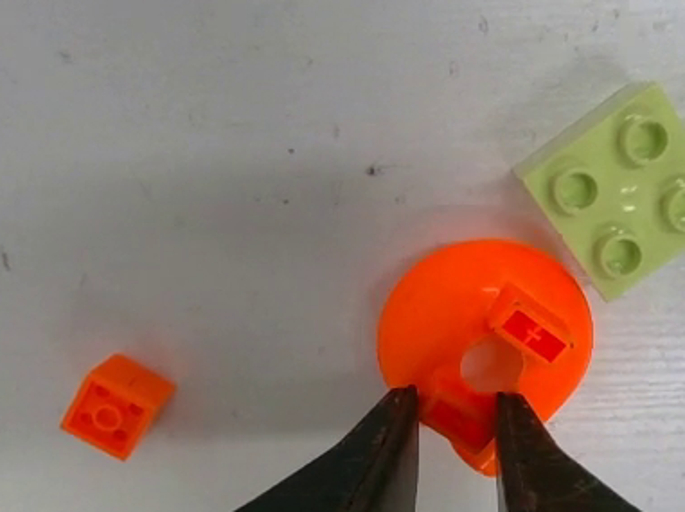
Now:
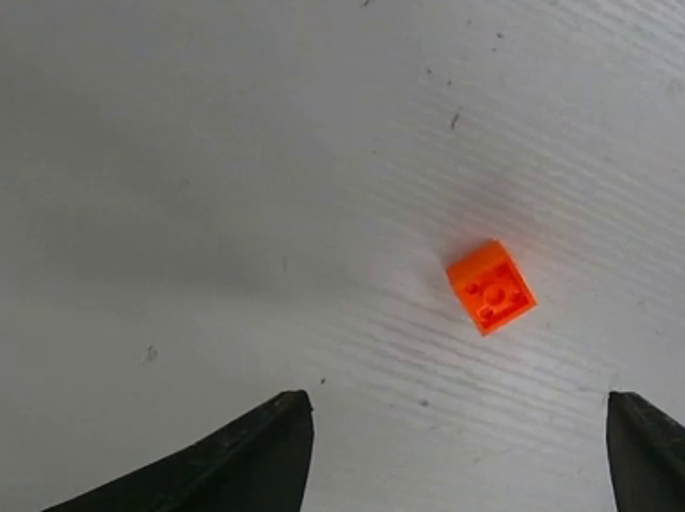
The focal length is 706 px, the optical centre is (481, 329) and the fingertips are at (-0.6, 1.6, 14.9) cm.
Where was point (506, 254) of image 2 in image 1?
[111, 367]
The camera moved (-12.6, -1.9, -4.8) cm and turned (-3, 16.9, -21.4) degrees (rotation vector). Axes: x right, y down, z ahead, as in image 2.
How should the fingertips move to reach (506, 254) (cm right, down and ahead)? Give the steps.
Same point in image 1: (111, 367)
Lens distortion: small
Corrected for the turn = (111, 367) rotated by (3, -16.9, 21.4) degrees = (-188, 119)
Disparity in x = -188 - 506 = -694 px
Pixels from centre = -188 - 481 = -669 px
Depth = (focal length * move right - pixels from centre * move ahead) / disparity = (706 * (-12.6) - (-669) * (-4.8)) / (-694) = (-8895.6 - 3211.2) / (-694) = -12106.8 / (-694) = 17.4 cm
Right of the camera = (x - centre x) * depth / focal length = (506 - 481) * 17.4 / 706 = 0.6 cm
Down from the camera = (y - centre y) * depth / focal length = (254 - 329) * 17.4 / 706 = -1.8 cm
Offset = (right, down, depth) - fingertips = (0.6, -1.8, 17.4) - (-0.6, 1.6, 14.9) = (1.2, -3.4, 2.5) cm
Between the fingers? no
